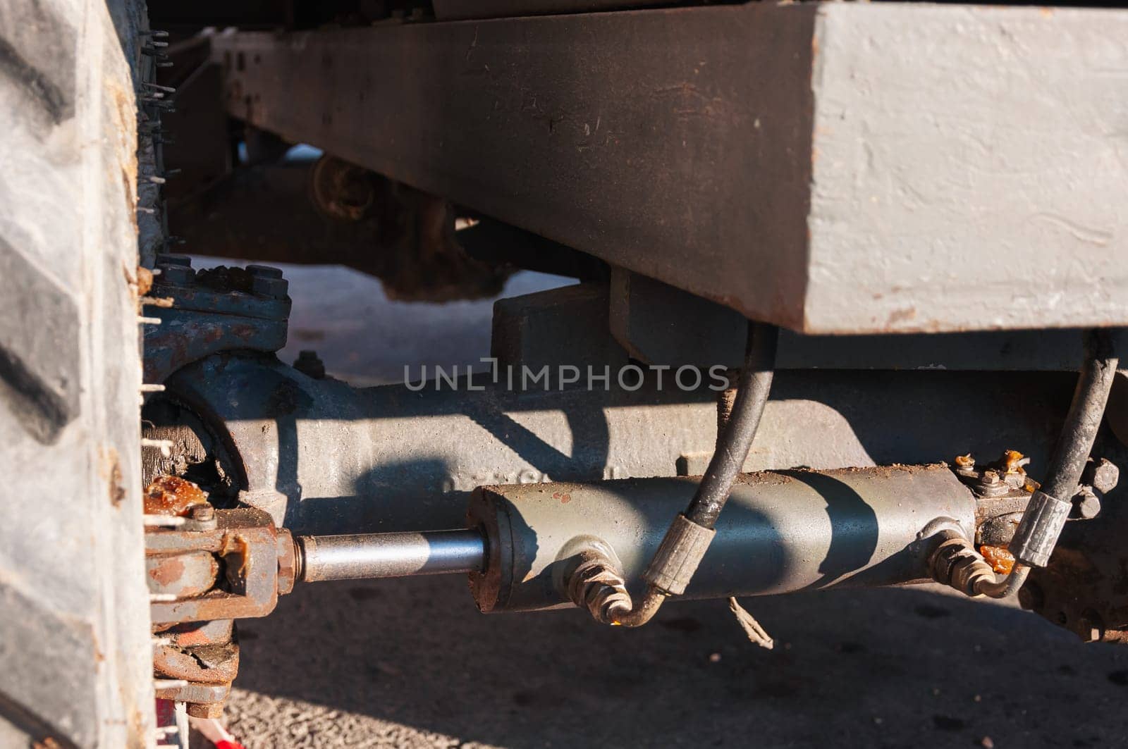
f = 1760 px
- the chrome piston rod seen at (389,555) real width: 2 centimetres
